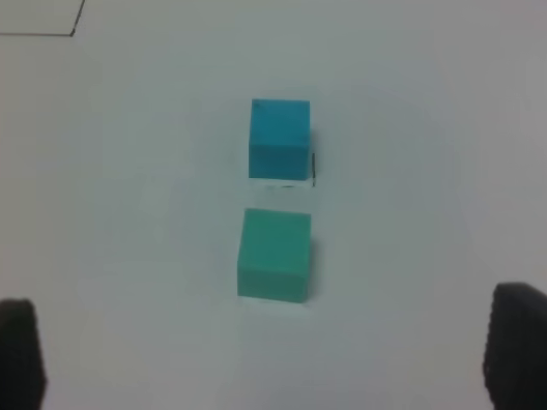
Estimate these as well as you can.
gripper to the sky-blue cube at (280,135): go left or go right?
Right.
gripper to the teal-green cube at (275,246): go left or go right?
Right.
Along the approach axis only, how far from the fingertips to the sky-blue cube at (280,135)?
Approx. 29.2 centimetres.
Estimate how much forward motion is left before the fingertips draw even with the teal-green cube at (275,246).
Approx. 22.2 centimetres.
